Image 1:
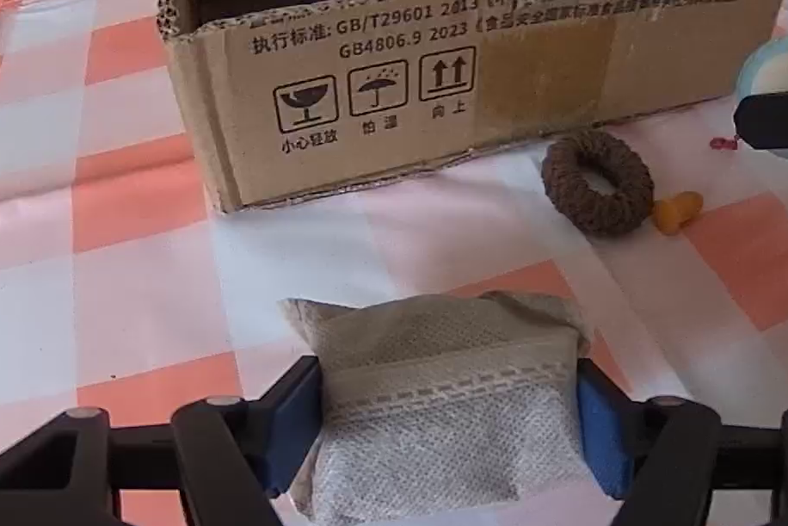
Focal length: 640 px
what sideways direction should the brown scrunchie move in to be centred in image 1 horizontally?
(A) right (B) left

(B) left

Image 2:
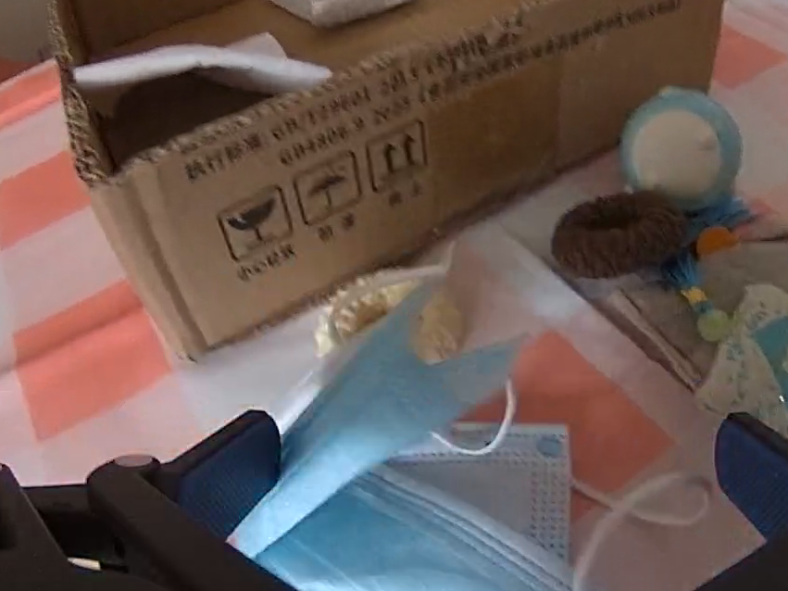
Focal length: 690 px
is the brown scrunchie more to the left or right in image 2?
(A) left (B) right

(B) right

